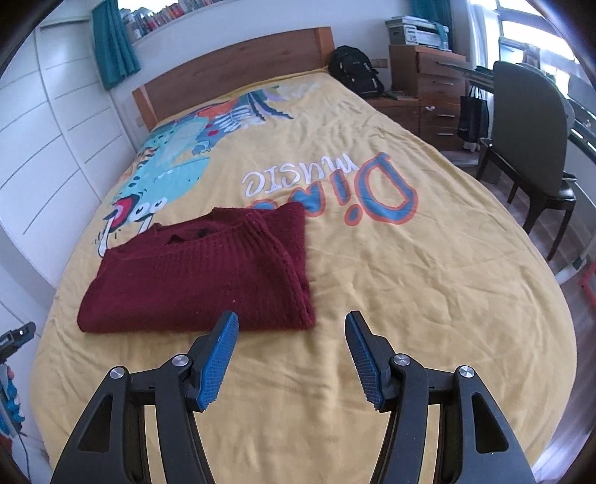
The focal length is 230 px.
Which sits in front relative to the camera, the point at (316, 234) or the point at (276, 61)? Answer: point at (316, 234)
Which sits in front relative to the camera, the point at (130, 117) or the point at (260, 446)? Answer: point at (260, 446)
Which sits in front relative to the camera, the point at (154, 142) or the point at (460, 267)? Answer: point at (460, 267)
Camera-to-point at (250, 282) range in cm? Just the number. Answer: 30.1
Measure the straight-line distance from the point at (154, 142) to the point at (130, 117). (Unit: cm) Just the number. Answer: 74.6
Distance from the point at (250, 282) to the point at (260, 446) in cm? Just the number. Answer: 21.3
